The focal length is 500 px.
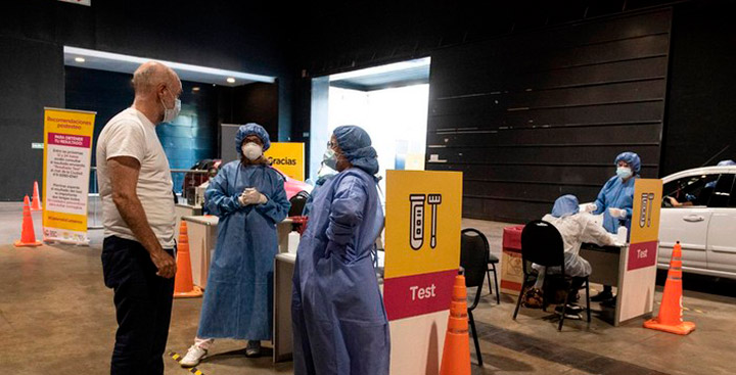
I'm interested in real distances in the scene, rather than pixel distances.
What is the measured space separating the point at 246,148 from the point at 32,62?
37.3 feet

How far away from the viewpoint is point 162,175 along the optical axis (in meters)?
2.10

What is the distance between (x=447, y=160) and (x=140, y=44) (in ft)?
28.2

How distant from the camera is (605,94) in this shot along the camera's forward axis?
8922 mm

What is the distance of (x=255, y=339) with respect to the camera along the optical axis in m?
3.33

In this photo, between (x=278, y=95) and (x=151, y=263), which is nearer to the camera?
(x=151, y=263)

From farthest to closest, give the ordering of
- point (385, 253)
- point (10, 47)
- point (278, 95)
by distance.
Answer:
point (278, 95), point (10, 47), point (385, 253)

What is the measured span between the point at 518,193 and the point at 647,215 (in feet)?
19.0

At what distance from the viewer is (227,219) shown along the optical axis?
3355mm

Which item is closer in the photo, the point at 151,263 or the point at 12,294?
the point at 151,263

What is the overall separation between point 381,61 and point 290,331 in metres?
10.9

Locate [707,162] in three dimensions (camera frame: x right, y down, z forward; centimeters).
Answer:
(538, -39, 787)

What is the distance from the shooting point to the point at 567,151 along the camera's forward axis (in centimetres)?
947

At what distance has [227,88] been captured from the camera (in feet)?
61.1

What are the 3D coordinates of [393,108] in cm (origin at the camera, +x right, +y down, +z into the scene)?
(83, -260, 1645)

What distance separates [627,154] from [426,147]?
6.92 m

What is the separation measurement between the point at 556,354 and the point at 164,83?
3.23m

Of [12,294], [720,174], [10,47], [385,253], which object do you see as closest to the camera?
[385,253]

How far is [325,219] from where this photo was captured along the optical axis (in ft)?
7.39

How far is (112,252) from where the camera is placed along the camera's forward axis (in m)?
2.02

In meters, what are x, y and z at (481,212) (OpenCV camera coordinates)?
(2.55, 0.55, 11.15)

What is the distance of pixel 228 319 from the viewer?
3293 mm

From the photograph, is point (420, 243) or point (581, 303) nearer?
point (420, 243)
